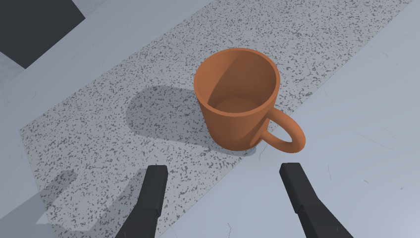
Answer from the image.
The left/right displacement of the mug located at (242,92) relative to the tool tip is 3.5 cm right.
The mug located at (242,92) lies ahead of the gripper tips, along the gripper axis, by 13.2 cm.
